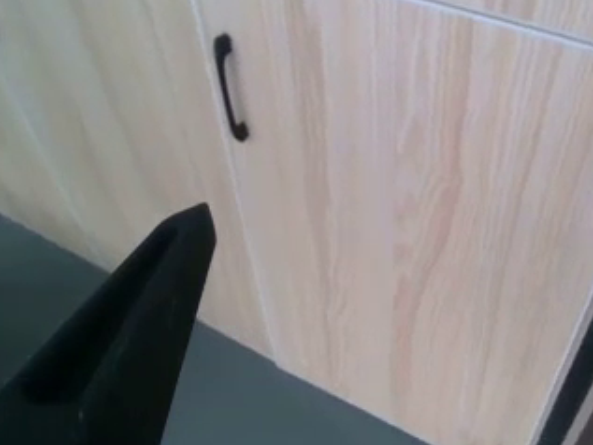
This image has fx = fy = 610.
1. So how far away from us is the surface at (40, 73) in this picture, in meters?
approx. 0.996 meters
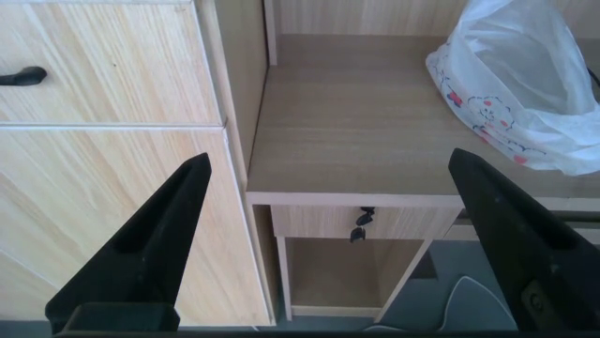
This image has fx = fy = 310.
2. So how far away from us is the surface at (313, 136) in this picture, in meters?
approx. 0.500 meters
